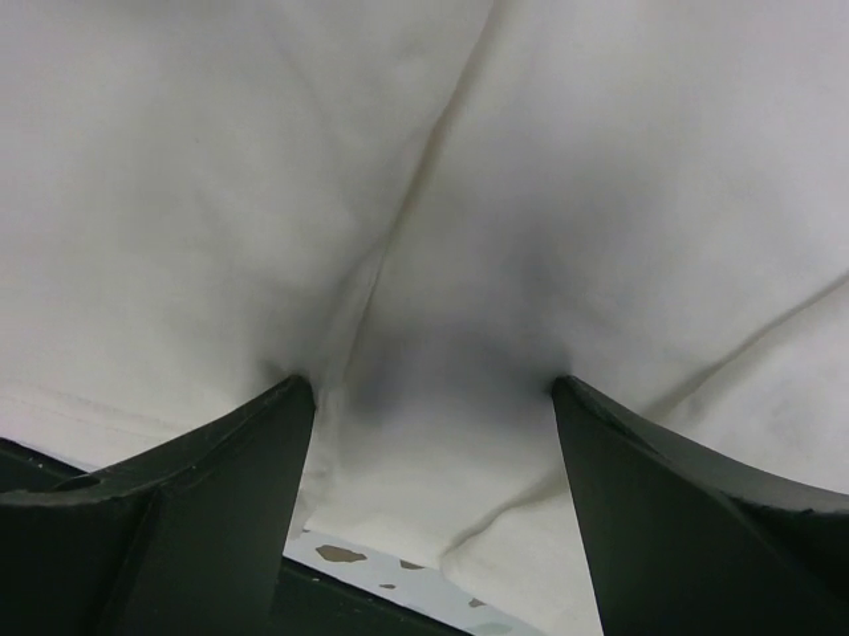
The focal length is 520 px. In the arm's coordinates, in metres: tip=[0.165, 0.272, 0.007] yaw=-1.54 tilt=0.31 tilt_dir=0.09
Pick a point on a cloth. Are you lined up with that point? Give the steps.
Cloth: at (429, 206)
Going straight down, the gripper lands at: (430, 388)
Gap right in the image ≈ 0.000 m
Gap up in the image ≈ 0.055 m
Image right, in the arm's axes = (cos(yaw), sin(yaw)) = (cos(-1.54), sin(-1.54)) = (0.031, -1.000)
Image up, in the arm's axes = (-sin(yaw), cos(yaw)) = (1.000, 0.031)
Move = gap right × image right + gap up × image up = 0.000 × (0.031, -1.000) + 0.055 × (1.000, 0.031) = (0.055, 0.002) m
Target = tip + move = (0.165, 0.272) + (0.055, 0.002) = (0.220, 0.274) m
Distance to move = √(0.055² + 0.002²) = 0.055 m
Lined up (within 0.02 m)? 0.055 ≥ 0.02, so no
